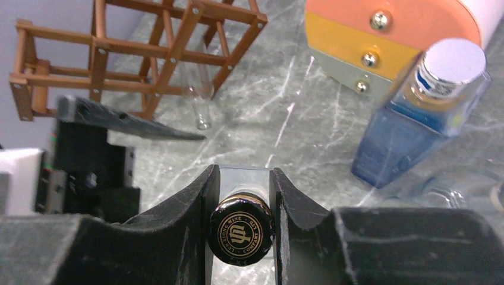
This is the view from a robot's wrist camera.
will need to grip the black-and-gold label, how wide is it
0.019 meters

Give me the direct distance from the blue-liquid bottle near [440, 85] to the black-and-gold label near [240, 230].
0.153 meters

